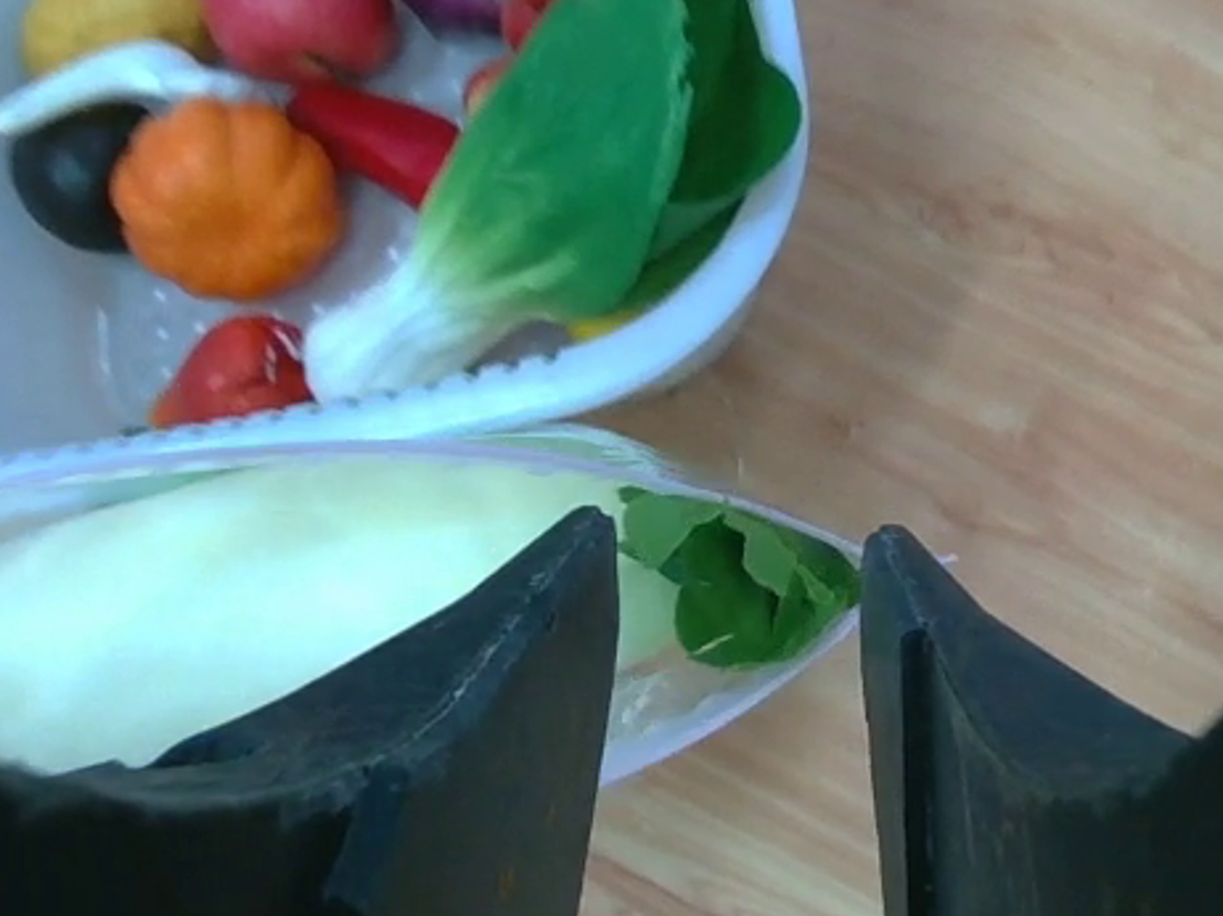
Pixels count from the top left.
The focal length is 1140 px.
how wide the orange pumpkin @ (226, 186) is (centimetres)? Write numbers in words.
Eight centimetres.
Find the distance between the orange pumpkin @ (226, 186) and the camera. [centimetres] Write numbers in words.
Forty-two centimetres.
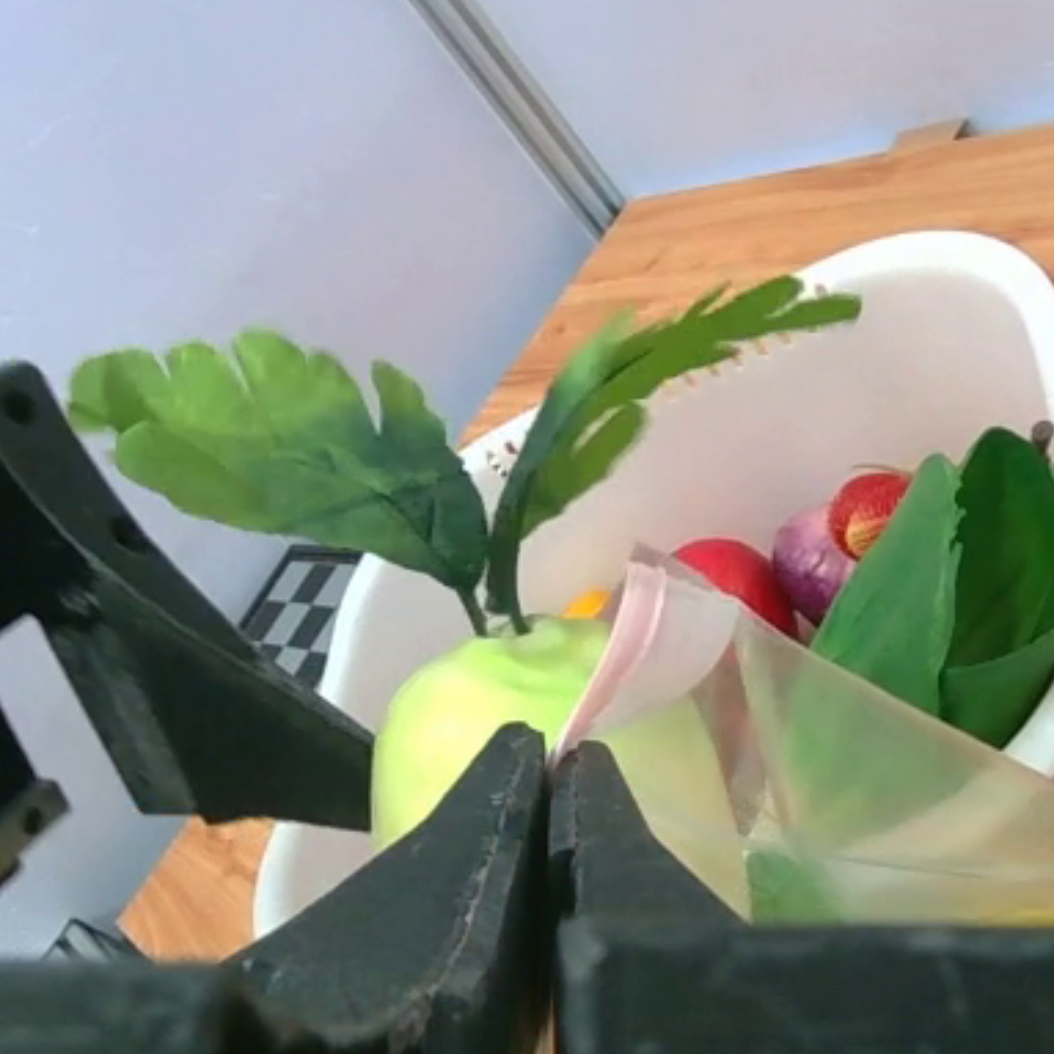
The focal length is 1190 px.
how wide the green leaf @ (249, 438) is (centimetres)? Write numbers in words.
Three centimetres.
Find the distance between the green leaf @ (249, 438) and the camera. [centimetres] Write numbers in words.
Nineteen centimetres.
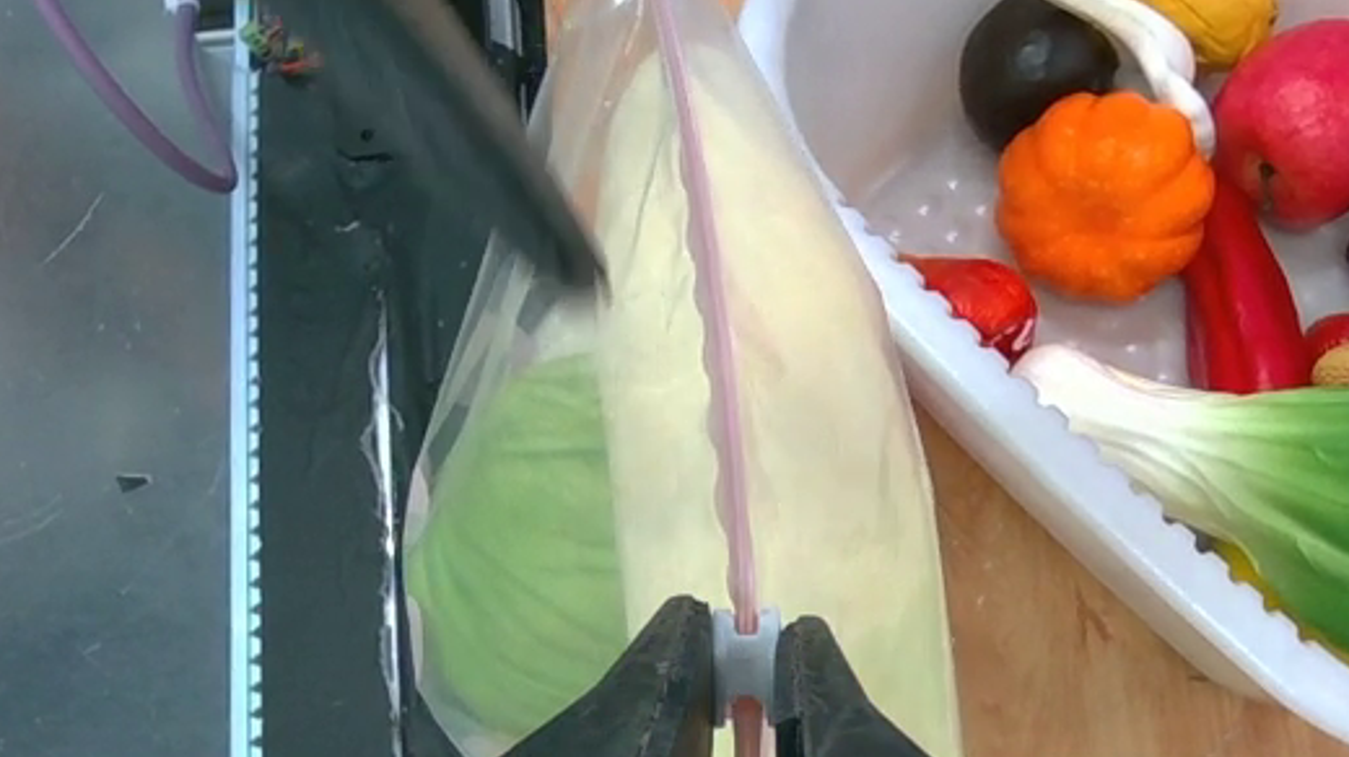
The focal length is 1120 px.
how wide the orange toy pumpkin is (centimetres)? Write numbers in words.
Eight centimetres.
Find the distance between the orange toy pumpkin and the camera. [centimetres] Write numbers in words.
Forty-one centimetres.
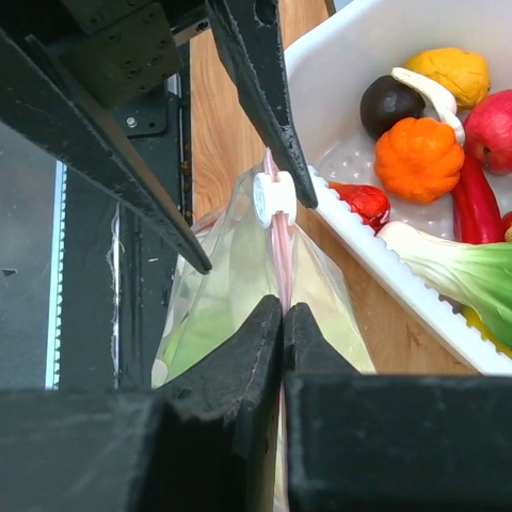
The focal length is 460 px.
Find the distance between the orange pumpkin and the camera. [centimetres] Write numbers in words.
Forty centimetres.
